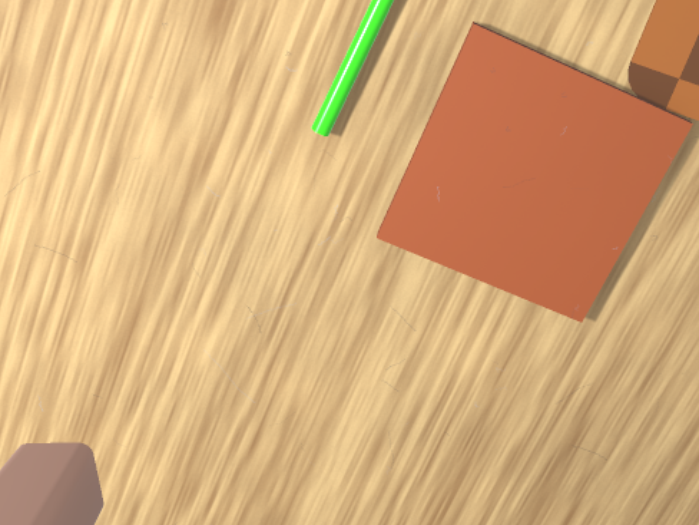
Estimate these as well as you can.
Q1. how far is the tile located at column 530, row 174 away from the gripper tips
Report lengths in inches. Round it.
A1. 7 in.

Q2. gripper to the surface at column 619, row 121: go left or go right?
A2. Right.

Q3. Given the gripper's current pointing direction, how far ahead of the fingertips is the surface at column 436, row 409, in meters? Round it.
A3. 0.18 m.

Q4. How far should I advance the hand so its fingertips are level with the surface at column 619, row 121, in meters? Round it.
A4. 0.18 m.

